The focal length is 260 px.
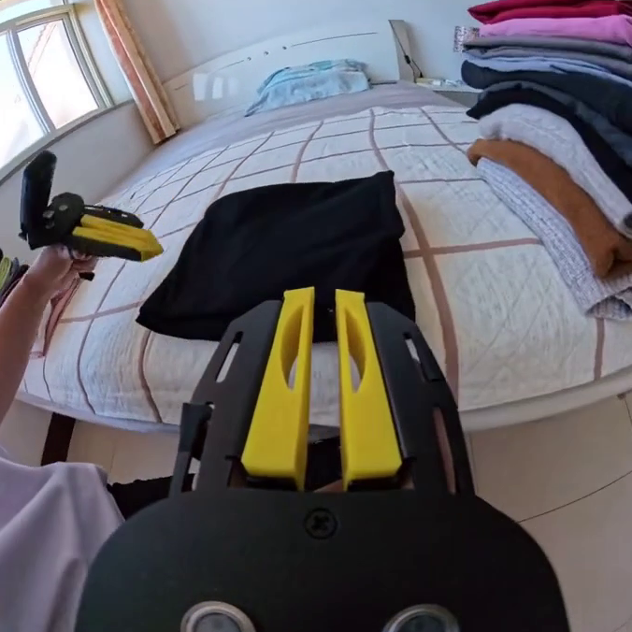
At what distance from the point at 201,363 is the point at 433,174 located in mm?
558

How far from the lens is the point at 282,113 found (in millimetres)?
1320

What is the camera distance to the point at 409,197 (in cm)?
42.7

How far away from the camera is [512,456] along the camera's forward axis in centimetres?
64.8

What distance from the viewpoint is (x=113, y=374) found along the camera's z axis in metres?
0.374

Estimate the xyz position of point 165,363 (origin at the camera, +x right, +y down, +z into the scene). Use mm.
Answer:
(-222, 67, 349)

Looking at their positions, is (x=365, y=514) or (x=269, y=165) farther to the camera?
(x=269, y=165)

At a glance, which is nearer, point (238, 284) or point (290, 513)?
point (290, 513)

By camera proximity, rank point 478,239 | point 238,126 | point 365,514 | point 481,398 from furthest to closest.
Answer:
point 238,126
point 478,239
point 481,398
point 365,514

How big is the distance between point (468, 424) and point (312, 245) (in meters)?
0.328

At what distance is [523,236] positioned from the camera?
308mm

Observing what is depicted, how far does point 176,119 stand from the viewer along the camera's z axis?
6.221 feet

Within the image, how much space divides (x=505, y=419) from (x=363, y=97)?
1.691 metres

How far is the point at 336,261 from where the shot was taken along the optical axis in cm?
33.9

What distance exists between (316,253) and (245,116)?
189.2 cm

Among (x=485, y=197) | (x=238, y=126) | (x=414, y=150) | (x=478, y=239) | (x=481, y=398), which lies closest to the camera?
(x=481, y=398)

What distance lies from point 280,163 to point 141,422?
2.367 feet

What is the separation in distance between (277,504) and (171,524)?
2.4 cm

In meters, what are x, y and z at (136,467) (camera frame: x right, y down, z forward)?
(-0.840, 0.686, 0.929)

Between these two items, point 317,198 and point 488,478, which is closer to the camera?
point 317,198

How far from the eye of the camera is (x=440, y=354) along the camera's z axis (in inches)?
10.52

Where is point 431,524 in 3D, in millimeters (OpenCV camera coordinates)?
(24, 43, 41)

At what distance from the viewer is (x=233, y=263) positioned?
0.405 meters
